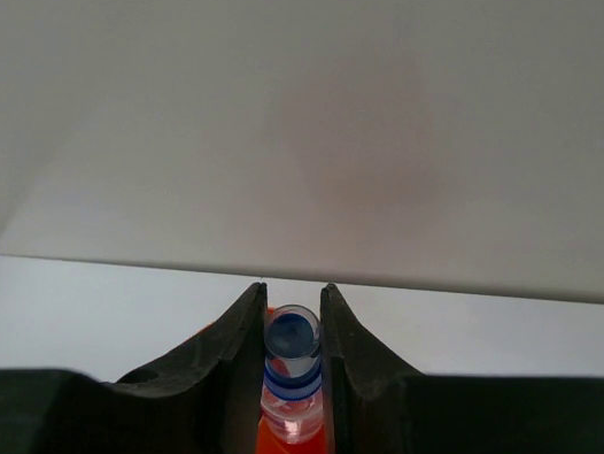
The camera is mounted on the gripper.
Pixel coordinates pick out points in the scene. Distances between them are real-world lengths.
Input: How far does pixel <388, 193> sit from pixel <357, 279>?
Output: Estimated: 14.2 cm.
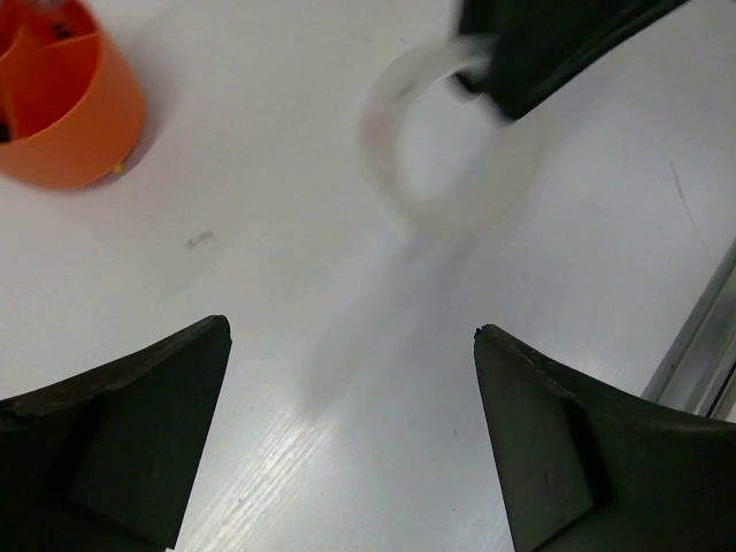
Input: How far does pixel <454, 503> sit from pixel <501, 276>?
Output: Estimated: 19.2 cm.
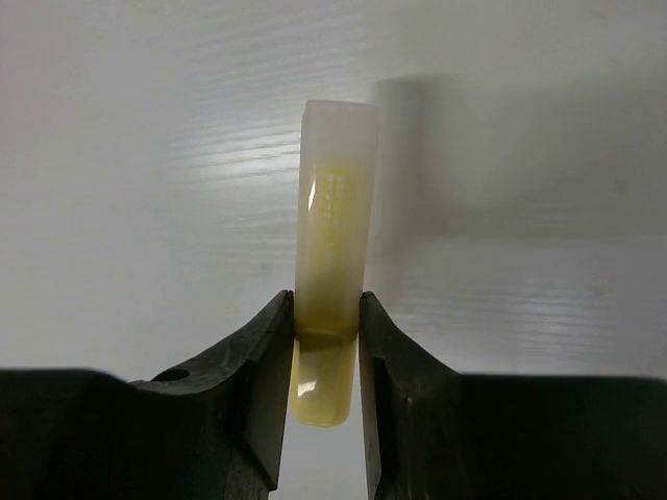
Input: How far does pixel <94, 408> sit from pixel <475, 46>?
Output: Estimated: 14.6 cm.
